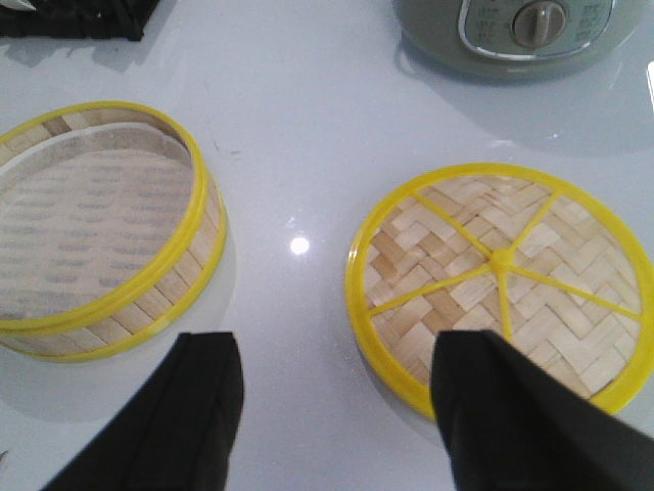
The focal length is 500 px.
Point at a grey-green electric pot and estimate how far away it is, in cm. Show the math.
Pixel: (488, 38)
Opposite edges: (411, 39), (624, 39)
Size in the image = 624 − 411 = 213 px
True size ≈ 19.2 cm
Distance from the camera = focal length × true size ÷ size in the image = 500 × 19.2 ÷ 213 = 45.1 cm
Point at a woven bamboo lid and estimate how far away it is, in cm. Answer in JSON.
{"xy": [505, 250], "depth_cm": 35.7}
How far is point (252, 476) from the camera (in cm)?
33.8
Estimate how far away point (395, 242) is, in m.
0.390
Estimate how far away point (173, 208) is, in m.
0.418
